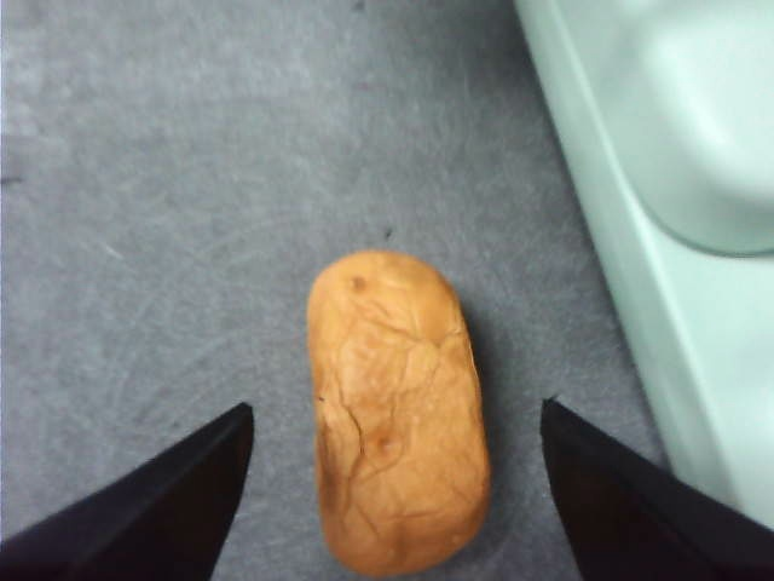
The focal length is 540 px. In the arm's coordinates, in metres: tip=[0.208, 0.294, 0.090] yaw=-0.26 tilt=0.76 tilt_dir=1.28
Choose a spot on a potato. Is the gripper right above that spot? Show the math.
Potato: pixel (397, 410)
Where the gripper would land: (396, 431)
Error right in the picture ≈ 0.000 m
Error up in the picture ≈ 0.005 m
Picture right, in the arm's axes = (cos(yaw), sin(yaw)) = (cos(-0.26), sin(-0.26)) = (0.966, -0.257)
Picture up, in the arm's axes = (-sin(yaw), cos(yaw)) = (0.257, 0.966)
Move = error right × picture right + error up × picture up = 0.000 × (0.966, -0.257) + 0.005 × (0.257, 0.966) = (0.001, 0.005) m
New position = tip + move = (0.208, 0.294) + (0.001, 0.005) = (0.209, 0.299) m
Distance to move = √(0.001² + 0.005²) = 0.005 m
Lined up (within 0.02 m)? 0.005 < 0.02, so yes
